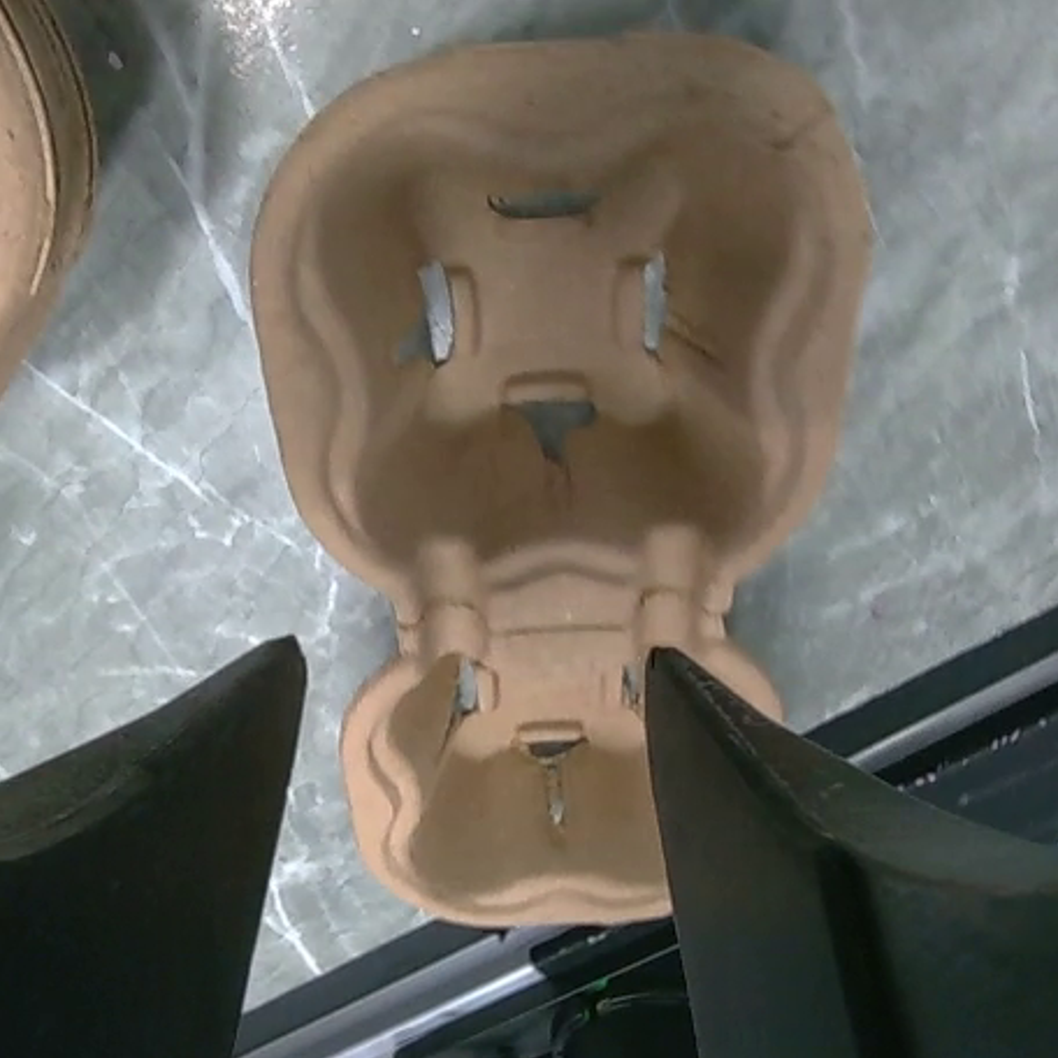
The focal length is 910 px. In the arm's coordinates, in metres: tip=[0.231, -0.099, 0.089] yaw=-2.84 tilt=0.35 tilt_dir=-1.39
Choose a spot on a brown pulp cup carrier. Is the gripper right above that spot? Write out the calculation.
Brown pulp cup carrier: pixel (632, 214)
Where the gripper would land: (472, 516)
Error right in the image ≈ 0.033 m
Error up in the image ≈ 0.056 m
Image right, in the arm's axes = (cos(yaw), sin(yaw)) = (cos(-2.84), sin(-2.84)) = (-0.955, -0.297)
Image up, in the arm's axes = (-sin(yaw), cos(yaw)) = (0.297, -0.955)
Move = error right × image right + error up × image up = 0.033 × (-0.955, -0.297) + 0.056 × (0.297, -0.955) = (-0.015, -0.063) m
New position = tip + move = (0.231, -0.099) + (-0.015, -0.063) = (0.216, -0.162) m
Distance to move = √((-0.015)² + (-0.063)²) = 0.065 m
Lined up (within 0.02 m)? 0.065 ≥ 0.02, so no
